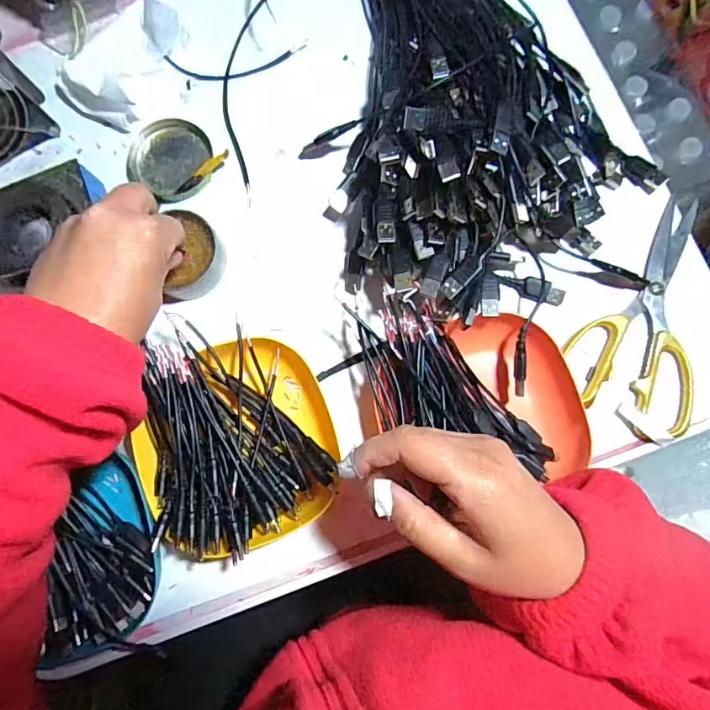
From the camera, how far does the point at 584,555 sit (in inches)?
9.60

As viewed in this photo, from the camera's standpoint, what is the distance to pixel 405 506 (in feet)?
0.80

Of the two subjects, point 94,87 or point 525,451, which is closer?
point 525,451

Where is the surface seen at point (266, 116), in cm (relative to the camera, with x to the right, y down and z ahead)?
(-7.4, -19.9, 39.4)

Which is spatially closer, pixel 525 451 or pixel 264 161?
pixel 525 451

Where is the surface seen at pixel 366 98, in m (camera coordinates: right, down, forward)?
(0.010, -0.216, 0.397)

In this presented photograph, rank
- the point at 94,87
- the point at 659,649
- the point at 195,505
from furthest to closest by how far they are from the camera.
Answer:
the point at 94,87
the point at 195,505
the point at 659,649

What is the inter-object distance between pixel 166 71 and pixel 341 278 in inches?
9.25

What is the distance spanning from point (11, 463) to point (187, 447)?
0.11 m

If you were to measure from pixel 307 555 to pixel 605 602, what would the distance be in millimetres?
197

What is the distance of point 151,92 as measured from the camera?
0.40 meters

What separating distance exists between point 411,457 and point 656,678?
0.15m

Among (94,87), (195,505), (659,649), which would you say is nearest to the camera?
(659,649)

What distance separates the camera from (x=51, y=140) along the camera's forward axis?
40.3cm

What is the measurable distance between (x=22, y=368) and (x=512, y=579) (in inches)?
9.84

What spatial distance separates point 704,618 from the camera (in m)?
0.24

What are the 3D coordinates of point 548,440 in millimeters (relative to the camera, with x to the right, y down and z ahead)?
(141, 62, 344)

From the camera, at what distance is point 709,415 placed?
345mm

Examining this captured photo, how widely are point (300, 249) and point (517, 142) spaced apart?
0.581 feet

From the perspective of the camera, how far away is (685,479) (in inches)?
17.33

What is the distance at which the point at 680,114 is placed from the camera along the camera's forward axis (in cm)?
66.7

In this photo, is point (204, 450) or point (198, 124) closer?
point (204, 450)

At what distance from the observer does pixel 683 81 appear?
0.66 m
